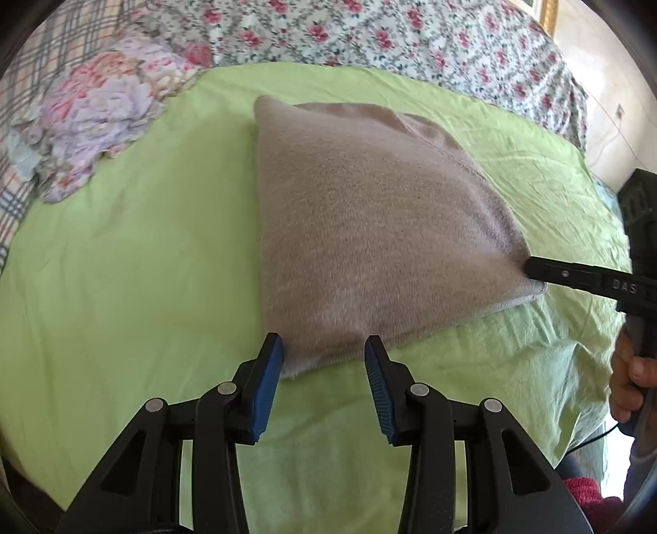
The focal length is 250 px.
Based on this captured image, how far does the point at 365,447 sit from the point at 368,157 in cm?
18.6

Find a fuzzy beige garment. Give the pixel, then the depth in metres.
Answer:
(369, 222), 0.143 metres

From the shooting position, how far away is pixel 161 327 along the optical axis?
0.449 ft

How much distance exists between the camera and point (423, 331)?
0.447 ft

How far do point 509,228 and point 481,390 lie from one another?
13.4cm

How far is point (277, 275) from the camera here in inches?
5.26

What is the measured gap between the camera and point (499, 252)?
159 mm

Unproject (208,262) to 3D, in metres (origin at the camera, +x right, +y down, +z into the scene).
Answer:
(-0.083, -0.010, 0.169)

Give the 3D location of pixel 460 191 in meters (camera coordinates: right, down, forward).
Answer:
(0.108, -0.068, 0.173)

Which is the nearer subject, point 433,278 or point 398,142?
point 433,278

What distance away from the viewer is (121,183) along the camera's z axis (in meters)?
0.215

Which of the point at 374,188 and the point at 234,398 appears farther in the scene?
the point at 374,188

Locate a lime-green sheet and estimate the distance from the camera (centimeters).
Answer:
(122, 267), 15.5 centimeters

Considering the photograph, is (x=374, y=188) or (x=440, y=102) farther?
(x=440, y=102)

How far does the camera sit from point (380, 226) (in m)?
0.142

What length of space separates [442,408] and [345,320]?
0.065 m

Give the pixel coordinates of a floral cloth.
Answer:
(102, 119)

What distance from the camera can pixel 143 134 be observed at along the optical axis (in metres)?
0.287

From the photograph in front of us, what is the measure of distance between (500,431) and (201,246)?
0.667 feet

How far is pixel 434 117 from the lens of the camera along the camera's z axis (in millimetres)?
382

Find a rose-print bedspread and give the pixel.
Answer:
[390, 37]
